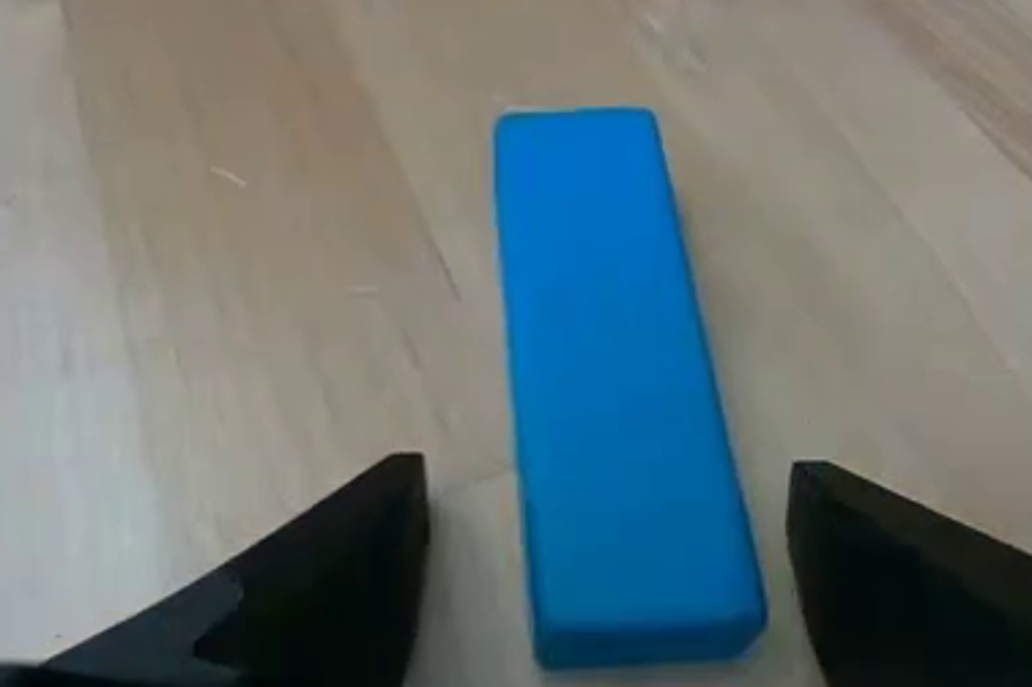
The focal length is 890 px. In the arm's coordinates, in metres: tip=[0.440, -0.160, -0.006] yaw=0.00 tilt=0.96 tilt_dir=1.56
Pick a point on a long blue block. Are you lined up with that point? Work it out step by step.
Long blue block: pixel (641, 565)
Where the gripper would land if it went straight down: (577, 500)
Error right in the picture ≈ 0.005 m
Error up in the picture ≈ -0.014 m
Picture right, in the arm's axes = (cos(yaw), sin(yaw)) = (cos(0.00), sin(0.00)) = (1.000, 0.000)
Picture up, in the arm's axes = (-sin(yaw), cos(yaw)) = (0.000, 1.000)
Move = error right × picture right + error up × picture up = 0.005 × (1.000, 0.000) + (-0.014) × (0.000, 1.000) = (0.005, -0.014) m
Goal = tip + move = (0.440, -0.160) + (0.005, -0.014) = (0.445, -0.174) m
Length of the move = √(0.005² + (-0.014)²) = 0.015 m
Lined up (within 0.02 m)? 0.015 < 0.02, so yes
